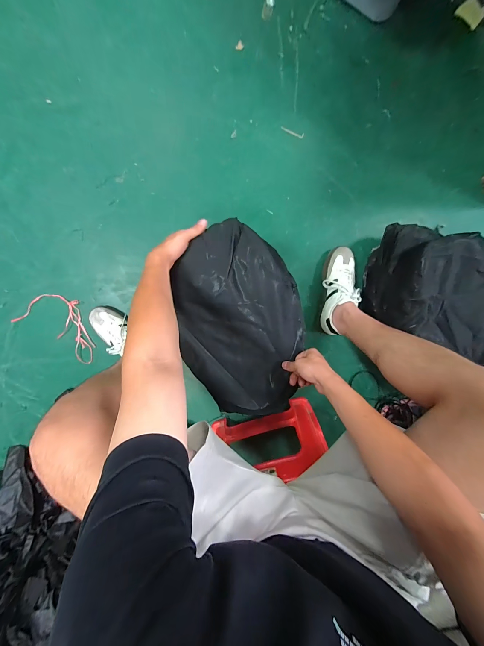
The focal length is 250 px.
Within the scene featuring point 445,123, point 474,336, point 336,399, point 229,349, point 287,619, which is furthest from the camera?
point 445,123

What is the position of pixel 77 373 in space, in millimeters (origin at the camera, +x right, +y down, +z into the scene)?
(-542, 165, 821)

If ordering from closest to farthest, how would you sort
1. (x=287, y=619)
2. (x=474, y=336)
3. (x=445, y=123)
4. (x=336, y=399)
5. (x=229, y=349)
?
1. (x=287, y=619)
2. (x=336, y=399)
3. (x=229, y=349)
4. (x=474, y=336)
5. (x=445, y=123)

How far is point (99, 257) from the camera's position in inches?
30.79

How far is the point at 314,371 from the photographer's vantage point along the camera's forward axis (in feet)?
1.63

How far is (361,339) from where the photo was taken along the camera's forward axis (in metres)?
0.63

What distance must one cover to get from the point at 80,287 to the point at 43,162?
1.227 ft

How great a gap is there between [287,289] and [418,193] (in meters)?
0.62

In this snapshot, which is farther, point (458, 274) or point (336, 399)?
point (458, 274)

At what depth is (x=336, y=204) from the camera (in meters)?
0.78

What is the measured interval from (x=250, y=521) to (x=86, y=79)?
117.3 cm

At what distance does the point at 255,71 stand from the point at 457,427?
1.00m

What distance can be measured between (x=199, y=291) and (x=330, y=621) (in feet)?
1.63

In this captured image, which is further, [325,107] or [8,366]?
[8,366]

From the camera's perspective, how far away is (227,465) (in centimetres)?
46.5

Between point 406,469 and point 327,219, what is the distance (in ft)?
2.24

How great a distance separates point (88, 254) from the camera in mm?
780

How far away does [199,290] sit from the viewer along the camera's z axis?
0.54 m

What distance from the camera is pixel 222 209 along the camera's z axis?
770mm

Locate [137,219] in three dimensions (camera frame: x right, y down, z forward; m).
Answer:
(-0.322, -0.317, 0.765)

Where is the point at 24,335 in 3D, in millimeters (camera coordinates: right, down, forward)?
(-706, 41, 808)

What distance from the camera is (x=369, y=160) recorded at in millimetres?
775

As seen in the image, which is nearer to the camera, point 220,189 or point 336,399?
point 336,399
